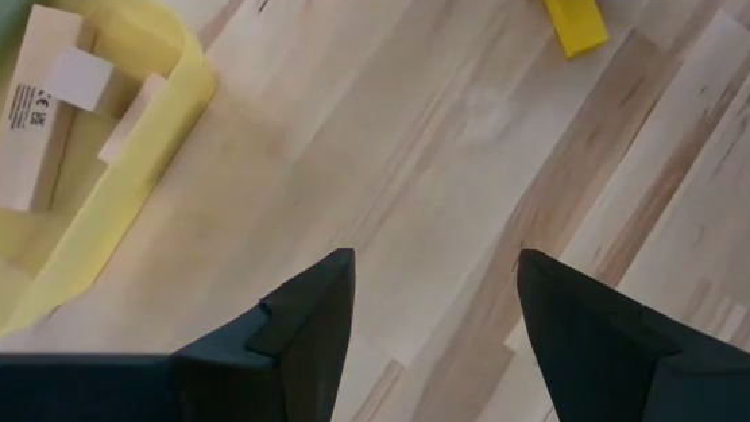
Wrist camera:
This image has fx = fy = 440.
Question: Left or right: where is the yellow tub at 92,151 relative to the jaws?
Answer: Left.

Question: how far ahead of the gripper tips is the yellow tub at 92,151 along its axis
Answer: 16.4 centimeters.

